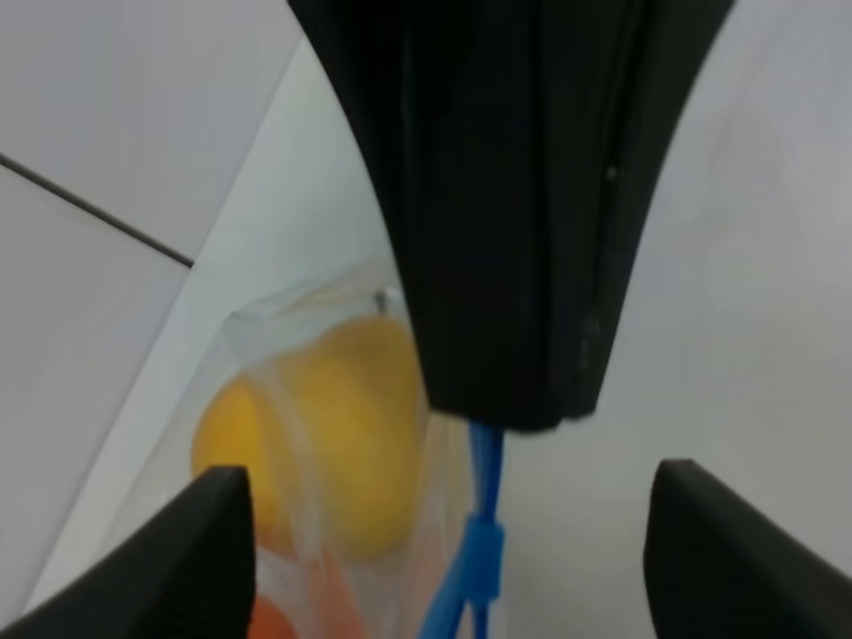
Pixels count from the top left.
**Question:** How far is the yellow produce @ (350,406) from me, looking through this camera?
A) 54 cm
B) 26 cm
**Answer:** B

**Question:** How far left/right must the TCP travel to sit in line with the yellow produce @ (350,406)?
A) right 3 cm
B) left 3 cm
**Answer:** B

